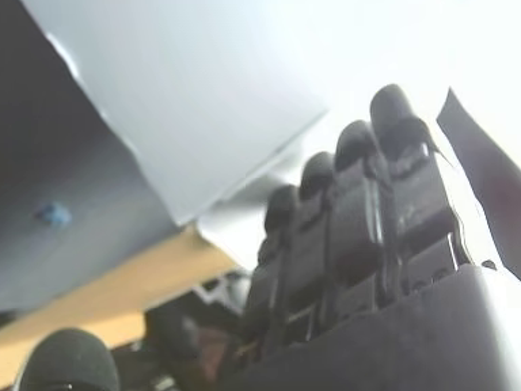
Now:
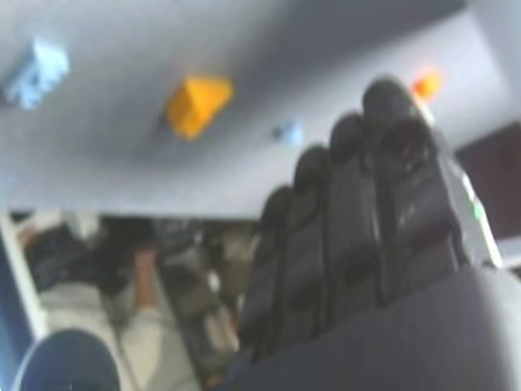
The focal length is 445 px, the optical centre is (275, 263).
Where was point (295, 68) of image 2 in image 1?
[18, 161]
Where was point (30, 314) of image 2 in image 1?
out of view
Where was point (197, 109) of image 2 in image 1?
out of view
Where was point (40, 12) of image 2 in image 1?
out of view
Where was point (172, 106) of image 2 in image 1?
out of view
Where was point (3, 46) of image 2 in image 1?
out of view
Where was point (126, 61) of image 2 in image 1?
out of view
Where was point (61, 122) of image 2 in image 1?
out of view
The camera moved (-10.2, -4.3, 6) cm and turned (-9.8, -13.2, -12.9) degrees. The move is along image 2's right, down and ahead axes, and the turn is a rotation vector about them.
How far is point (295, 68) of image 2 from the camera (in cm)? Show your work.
In image 1: (18, 161)
Lens distortion: small
With the camera's turn undone = (18, 161) rotated by (9.8, 13.2, 12.9) degrees = (164, 48)
Disparity in x = 164 − 295 = -131 px
Pixels from centre = 164 − 275 = -111 px
Depth = (focal length × move right − pixels from centre × move ahead) ÷ disparity = (445 × (-10.2) − (-111) × 6) ÷ (-131) = (-4539 − (-666)) ÷ (-131) = -3873 ÷ (-131) = 29.6 cm
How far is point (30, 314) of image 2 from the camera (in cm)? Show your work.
In image 1: out of view, so can't triangulate
Estimated depth ≈ 56.7 cm
